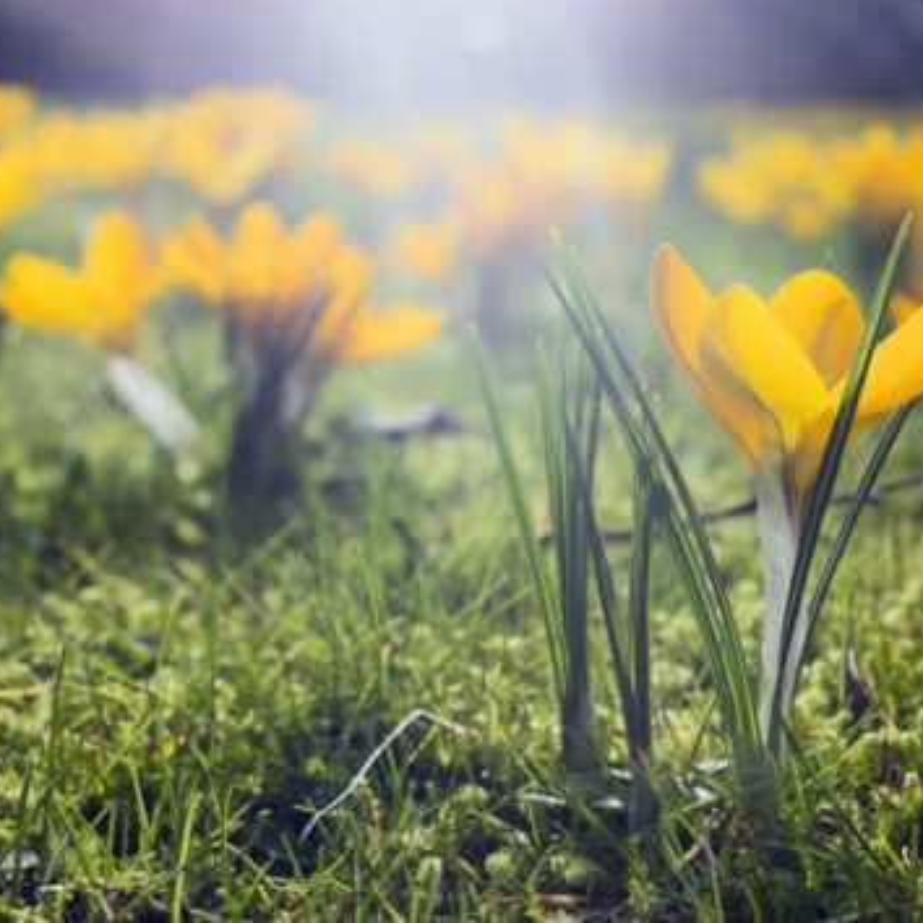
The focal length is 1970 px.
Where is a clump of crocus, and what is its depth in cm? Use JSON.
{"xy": [801, 413], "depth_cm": 36.0}
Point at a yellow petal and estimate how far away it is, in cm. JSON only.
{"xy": [762, 366], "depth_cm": 35.2}
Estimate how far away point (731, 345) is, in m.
0.350
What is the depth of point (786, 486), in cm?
37.2
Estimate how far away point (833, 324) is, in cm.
36.7
